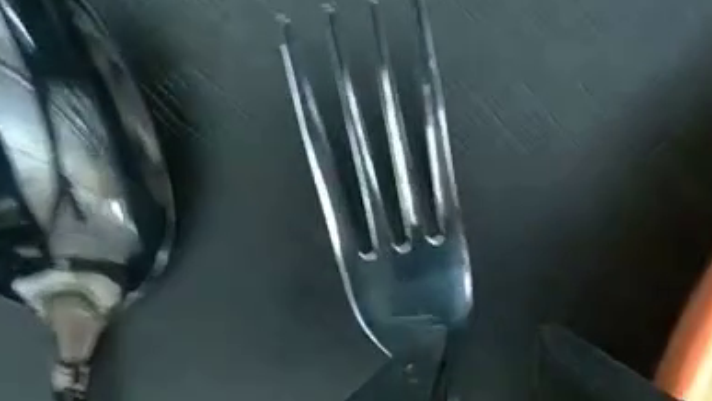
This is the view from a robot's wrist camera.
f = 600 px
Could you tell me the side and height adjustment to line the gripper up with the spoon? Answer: left 0.073 meters; up 0.038 meters
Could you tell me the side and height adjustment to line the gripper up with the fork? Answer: left 0.014 meters; up 0.011 meters
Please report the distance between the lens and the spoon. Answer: 0.091 meters
